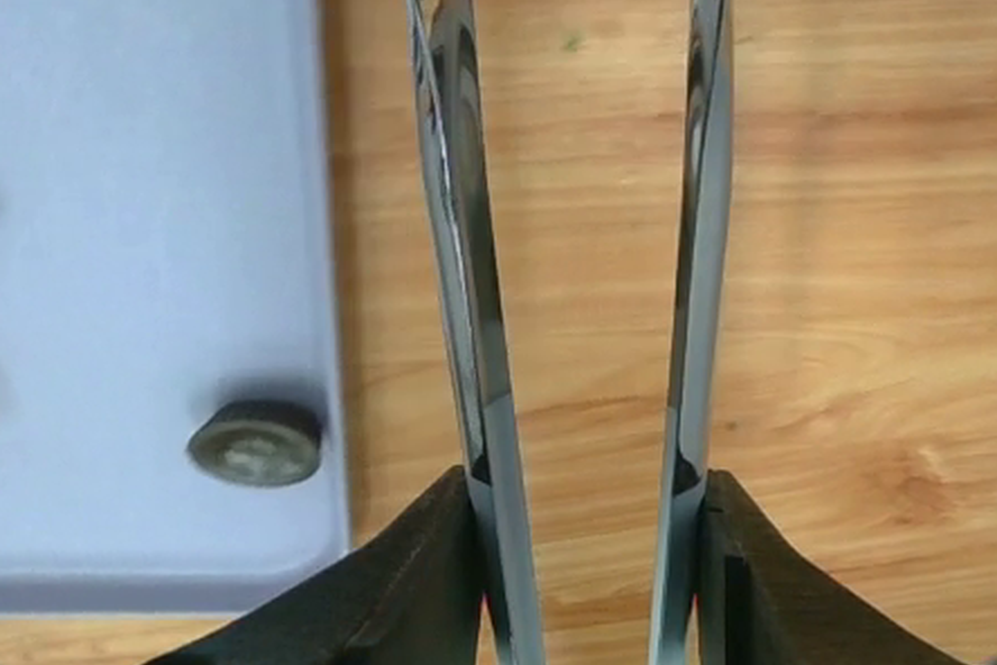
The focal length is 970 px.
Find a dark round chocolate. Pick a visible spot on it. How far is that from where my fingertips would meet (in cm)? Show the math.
Where the fingertips would meet: pixel (591, 490), depth ≈ 14.9 cm
Dark round chocolate: pixel (259, 441), depth ≈ 27.2 cm
Forward = object depth - fingertip depth = 27.2 - 14.9 = 12.3 cm
Right of the fingertips ≈ -9.9 cm
Down from the fingertips ≈ 0.3 cm
Total distance = sqrt(forward^2 + right^2 + down^2) = sqrt(12.3^2 + (-9.9)^2 + 0.3^2) = 15.8 cm
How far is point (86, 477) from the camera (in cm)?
29.4
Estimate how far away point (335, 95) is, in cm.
23.6
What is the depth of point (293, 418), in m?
0.28
